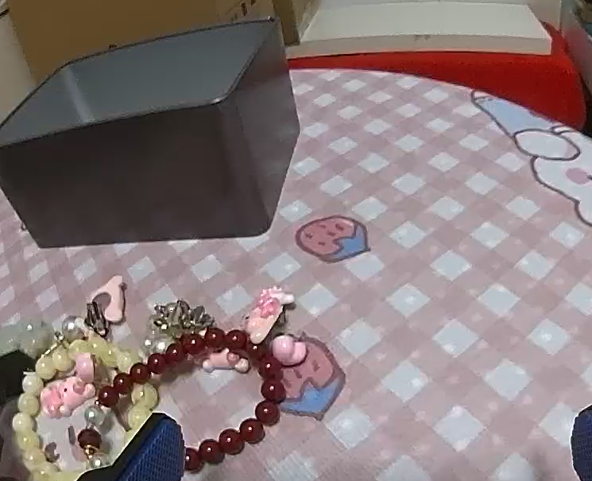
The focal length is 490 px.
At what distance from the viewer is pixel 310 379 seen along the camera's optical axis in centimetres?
16.5

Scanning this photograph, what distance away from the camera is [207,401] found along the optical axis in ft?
0.55

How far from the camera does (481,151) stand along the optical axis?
0.24 metres

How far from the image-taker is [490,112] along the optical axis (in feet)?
0.86

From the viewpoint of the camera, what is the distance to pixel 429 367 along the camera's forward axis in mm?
158

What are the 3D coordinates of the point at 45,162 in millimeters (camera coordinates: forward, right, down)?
(207, -118, -38)

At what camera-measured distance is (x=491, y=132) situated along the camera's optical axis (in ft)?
0.81

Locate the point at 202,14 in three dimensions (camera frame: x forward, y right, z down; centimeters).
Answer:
(77.5, -17.1, -38.7)

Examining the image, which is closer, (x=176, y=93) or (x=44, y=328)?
(x=44, y=328)

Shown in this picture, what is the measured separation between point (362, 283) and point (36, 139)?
0.16m

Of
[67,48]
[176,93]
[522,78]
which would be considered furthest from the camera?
[522,78]

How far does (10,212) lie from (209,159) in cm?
18.8

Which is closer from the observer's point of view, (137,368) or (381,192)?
(137,368)

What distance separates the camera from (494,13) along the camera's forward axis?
1.22 metres

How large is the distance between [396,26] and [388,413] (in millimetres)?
1249

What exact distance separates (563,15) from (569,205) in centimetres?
141.0

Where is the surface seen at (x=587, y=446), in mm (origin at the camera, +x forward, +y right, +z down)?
(90, 65, 46)

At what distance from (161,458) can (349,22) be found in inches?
53.18

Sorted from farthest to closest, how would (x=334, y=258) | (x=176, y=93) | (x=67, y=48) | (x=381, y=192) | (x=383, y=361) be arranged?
1. (x=67, y=48)
2. (x=176, y=93)
3. (x=381, y=192)
4. (x=334, y=258)
5. (x=383, y=361)

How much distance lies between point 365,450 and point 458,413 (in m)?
0.03

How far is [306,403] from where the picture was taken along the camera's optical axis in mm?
158

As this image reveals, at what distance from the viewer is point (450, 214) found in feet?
0.69

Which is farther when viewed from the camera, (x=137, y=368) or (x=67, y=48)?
(x=67, y=48)
